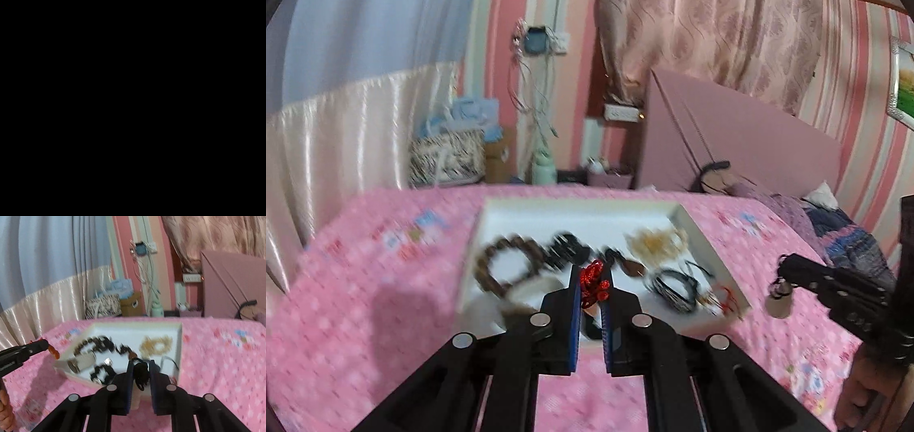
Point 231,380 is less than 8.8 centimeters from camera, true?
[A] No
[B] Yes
[A] No

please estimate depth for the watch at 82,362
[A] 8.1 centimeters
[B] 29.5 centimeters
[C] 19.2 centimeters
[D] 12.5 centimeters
[B] 29.5 centimeters

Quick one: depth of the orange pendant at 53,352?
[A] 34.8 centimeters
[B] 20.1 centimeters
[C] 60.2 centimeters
[B] 20.1 centimeters

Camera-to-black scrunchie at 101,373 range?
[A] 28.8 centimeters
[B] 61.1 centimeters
[A] 28.8 centimeters

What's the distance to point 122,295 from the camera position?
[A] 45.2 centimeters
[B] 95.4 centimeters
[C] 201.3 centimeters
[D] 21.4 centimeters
[B] 95.4 centimeters

